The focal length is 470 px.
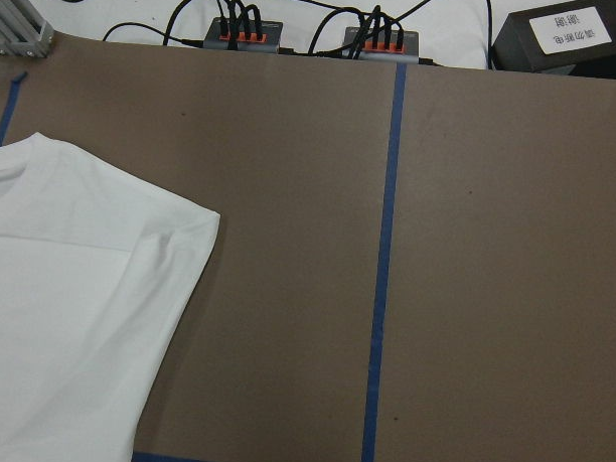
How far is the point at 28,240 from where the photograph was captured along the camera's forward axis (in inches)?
17.40

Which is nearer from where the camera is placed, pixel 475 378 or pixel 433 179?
pixel 475 378

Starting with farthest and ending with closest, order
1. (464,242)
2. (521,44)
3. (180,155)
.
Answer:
(521,44)
(180,155)
(464,242)

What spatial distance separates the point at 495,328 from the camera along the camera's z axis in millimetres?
406

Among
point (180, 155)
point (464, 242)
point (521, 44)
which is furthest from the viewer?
point (521, 44)

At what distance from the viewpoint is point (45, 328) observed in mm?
417

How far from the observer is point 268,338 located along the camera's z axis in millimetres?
409

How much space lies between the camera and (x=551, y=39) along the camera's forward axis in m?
0.526

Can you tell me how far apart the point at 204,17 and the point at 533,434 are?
0.617 metres

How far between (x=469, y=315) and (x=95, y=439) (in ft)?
1.102

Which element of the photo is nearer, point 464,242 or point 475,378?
point 475,378

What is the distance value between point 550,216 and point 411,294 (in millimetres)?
150

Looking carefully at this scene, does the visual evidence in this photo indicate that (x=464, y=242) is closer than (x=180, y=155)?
Yes

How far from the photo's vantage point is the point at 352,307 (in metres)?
0.415

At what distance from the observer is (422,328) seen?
0.408 metres

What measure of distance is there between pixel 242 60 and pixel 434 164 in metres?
0.227

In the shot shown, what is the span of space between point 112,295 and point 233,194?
144 millimetres

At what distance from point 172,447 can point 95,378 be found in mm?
90

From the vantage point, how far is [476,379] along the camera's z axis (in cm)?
39.4

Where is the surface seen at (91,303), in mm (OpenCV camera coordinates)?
(-198, 66, 424)

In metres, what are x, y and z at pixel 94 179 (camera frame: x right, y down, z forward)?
(-0.211, -0.051, 0.457)

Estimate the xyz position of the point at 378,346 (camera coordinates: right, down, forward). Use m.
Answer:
(0.062, 0.101, 0.404)

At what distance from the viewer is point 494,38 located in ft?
1.987
